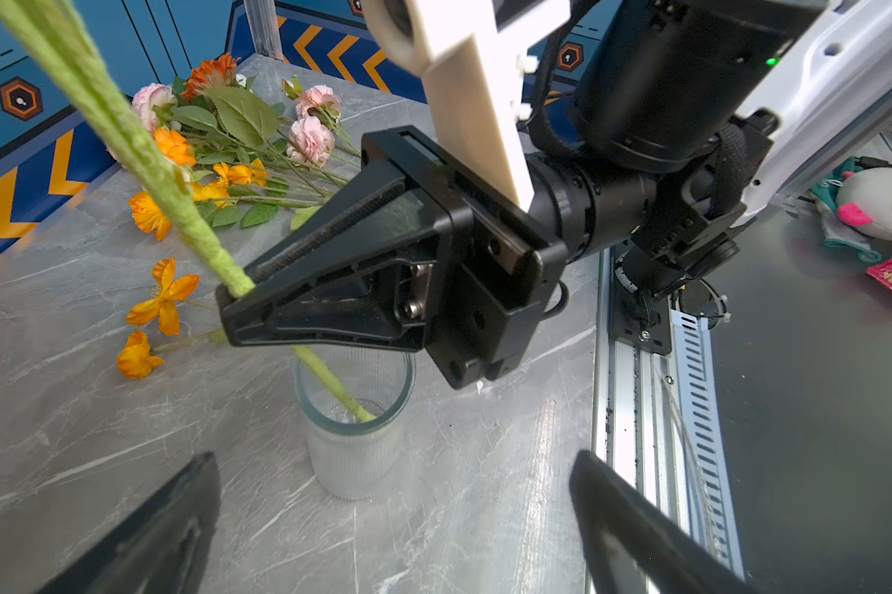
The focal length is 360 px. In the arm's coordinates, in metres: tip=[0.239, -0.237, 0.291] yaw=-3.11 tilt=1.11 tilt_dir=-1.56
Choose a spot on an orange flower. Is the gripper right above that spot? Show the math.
Orange flower: at (172, 291)
Spot straight below the gripper: (376, 531)
Offset right in the image ≈ -0.211 m
Offset up in the image ≈ 0.183 m
Image right, in the arm's axes = (cos(yaw), sin(yaw)) = (cos(-3.11), sin(-3.11)) = (-1.000, -0.032)
Image up, in the arm's axes = (-sin(yaw), cos(yaw)) = (0.032, -1.000)
Move = offset right × image right + offset up × image up = -0.211 × (-1.000, -0.032) + 0.183 × (0.032, -1.000) = (0.217, -0.176) m
New position = tip + move = (0.239, -0.237) + (0.217, -0.176) = (0.456, -0.413) m
Length of the move = √(0.217² + (-0.176)²) = 0.279 m
Lined up (within 0.02 m)? 0.279 ≥ 0.02, so no
